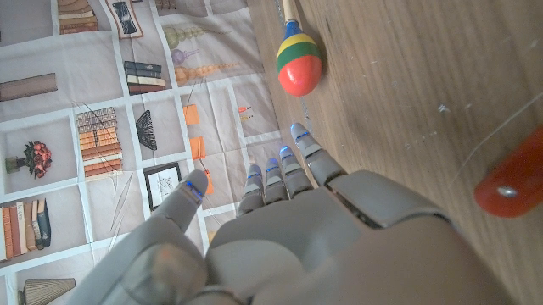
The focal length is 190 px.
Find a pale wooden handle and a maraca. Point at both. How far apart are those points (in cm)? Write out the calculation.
Pale wooden handle: at (291, 12), depth ~ 25.3 cm
Maraca: at (299, 54), depth ~ 21.5 cm
Offset across the image ~ 7.1 cm
Depth offset = 25.3 - 21.5 = 3.8 cm
Distance = sqrt(offset across the image**2 + depth offset**2) = sqrt(7.1**2 + 3.8**2) = 8.1 cm
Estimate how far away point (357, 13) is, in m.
0.16
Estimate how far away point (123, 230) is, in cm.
51.5
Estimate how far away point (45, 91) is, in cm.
53.7
